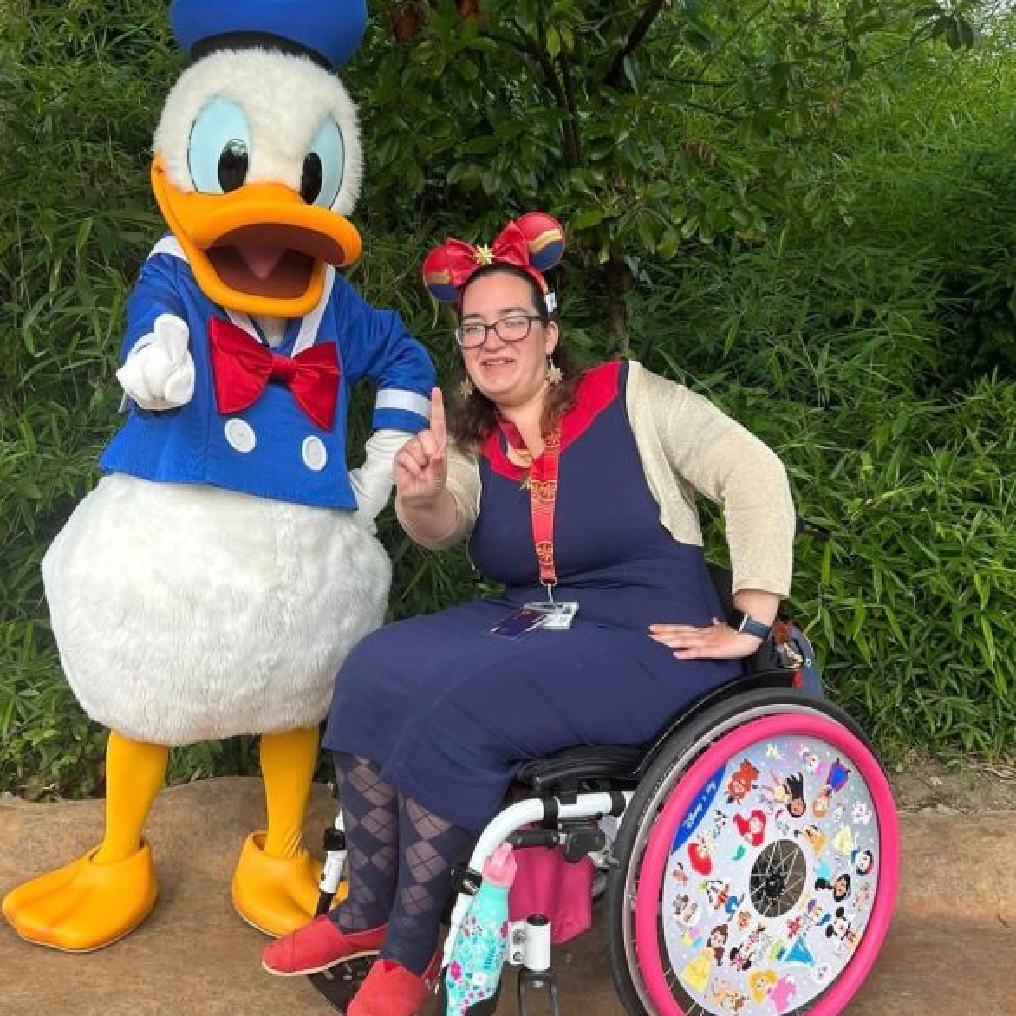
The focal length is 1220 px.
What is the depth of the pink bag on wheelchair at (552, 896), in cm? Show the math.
Endpoints: (557, 846), (557, 945)
True size ≈ 15.6 cm
Apparent size = 945 − 846 = 99 px
Distance from the camera = focal length × true size ÷ apparent size = 1220 × 15.6 ÷ 99 = 192.2 cm
